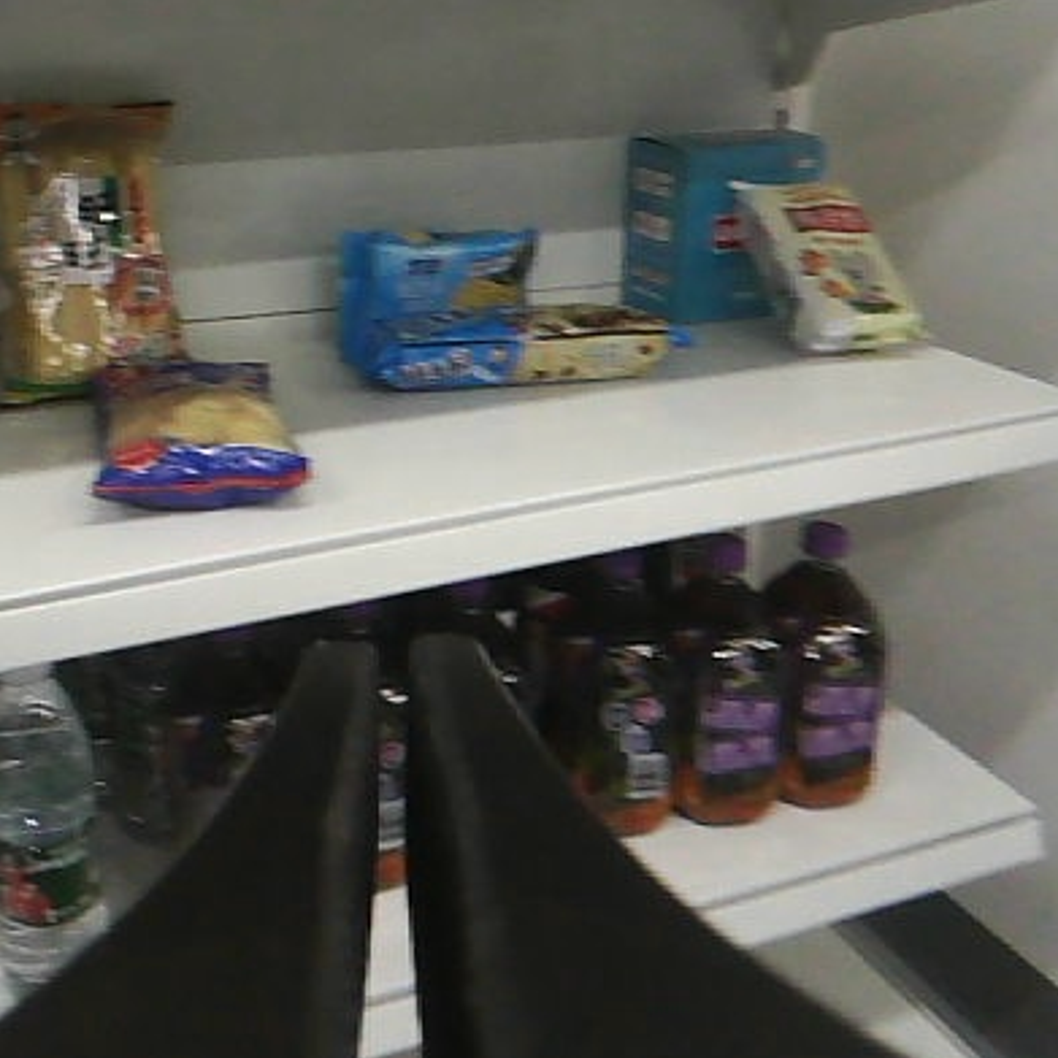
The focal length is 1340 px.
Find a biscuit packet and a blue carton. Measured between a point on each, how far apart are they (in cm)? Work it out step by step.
Biscuit packet: pixel (71, 166), depth ≈ 89.0 cm
Blue carton: pixel (691, 271), depth ≈ 109.3 cm
Difference in the image plane ≈ 45.9 cm
Depth difference = 109.3 − 89.0 = 20.3 cm
Distance = √(difference in the image plane² + depth difference²) = √(45.9² + 20.3²) = 50.2 cm
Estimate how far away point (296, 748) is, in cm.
9.5
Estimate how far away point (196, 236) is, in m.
0.993
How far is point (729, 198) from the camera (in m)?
1.081
